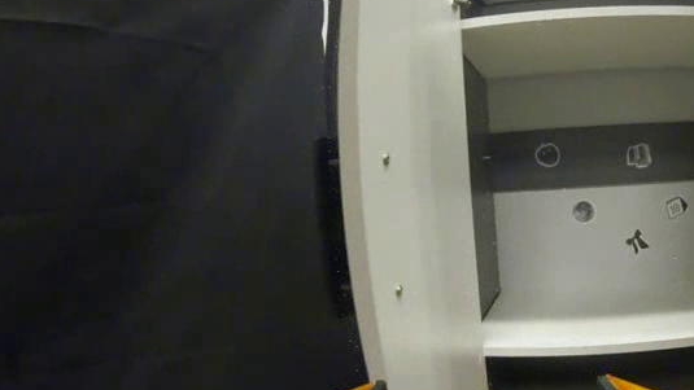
Farther one, pixel column 151, row 250 or pixel column 309, row 191?
Pixel column 309, row 191.
Along the viewing direction, how far away is pixel column 344, row 329, in cm?
118.8cm.
Taking depth into account, what's the distance between pixel column 536, row 236 and pixel column 344, row 329, in cm?
72.5cm.
Depth of pixel column 193, row 42 from the viewer, in cm?
84.4cm.
